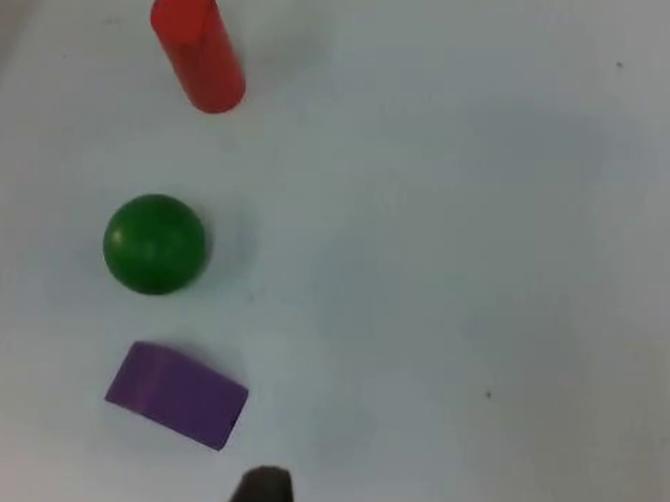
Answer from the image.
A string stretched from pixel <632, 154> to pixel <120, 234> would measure 9.1 inches.
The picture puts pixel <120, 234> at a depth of 14.3 inches.
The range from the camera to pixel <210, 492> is 14.1 inches.
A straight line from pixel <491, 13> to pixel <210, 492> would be 10.4 inches long.
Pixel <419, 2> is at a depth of 17.3 inches.
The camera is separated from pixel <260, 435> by 14.4 inches.
